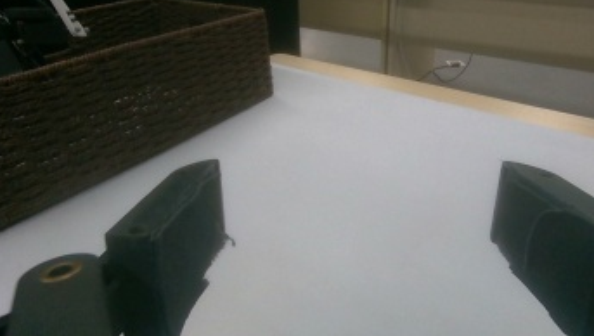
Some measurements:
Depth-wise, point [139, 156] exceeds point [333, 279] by 14.4 cm.
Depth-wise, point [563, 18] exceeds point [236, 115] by 70.5 cm.
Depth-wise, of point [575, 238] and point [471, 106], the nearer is point [575, 238].
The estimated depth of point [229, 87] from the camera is 49.0 cm.
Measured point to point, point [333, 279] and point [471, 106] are 37.5 cm apart.
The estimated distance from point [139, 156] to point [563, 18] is 144.8 cm.
